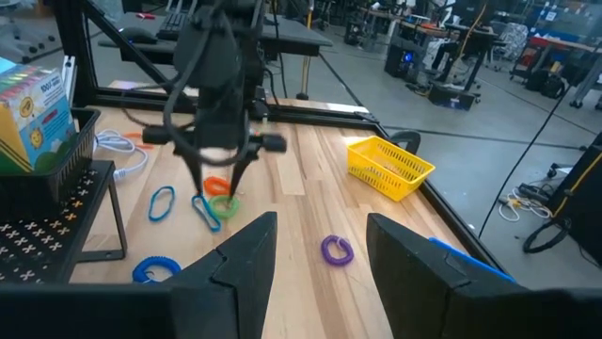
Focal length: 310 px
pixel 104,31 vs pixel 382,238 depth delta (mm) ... 537
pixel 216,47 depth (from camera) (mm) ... 298
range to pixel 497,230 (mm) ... 1972
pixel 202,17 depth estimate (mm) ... 294
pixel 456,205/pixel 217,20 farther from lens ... pixel 456,205
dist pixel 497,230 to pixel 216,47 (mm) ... 2226
